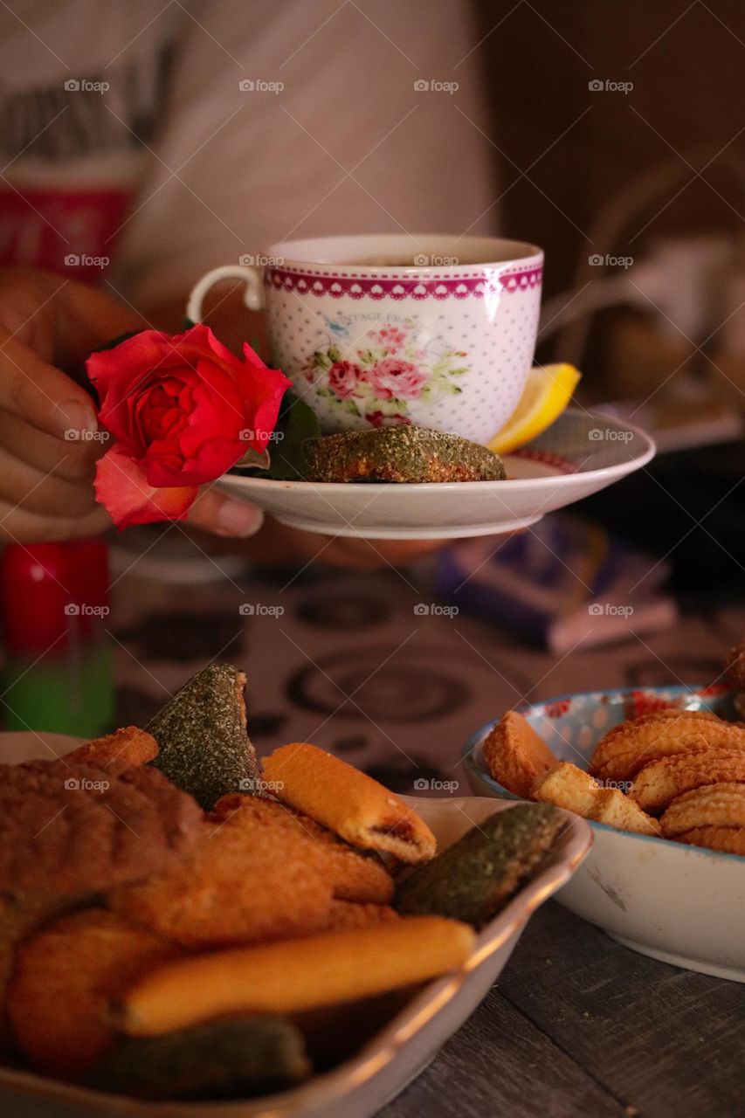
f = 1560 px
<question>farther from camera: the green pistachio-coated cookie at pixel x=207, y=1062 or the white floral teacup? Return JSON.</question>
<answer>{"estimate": "white floral teacup"}</answer>
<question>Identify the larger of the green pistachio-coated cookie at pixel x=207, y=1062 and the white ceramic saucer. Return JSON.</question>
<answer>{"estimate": "white ceramic saucer"}</answer>
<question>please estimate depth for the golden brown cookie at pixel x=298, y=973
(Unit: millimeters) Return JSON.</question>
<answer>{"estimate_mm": 348}</answer>
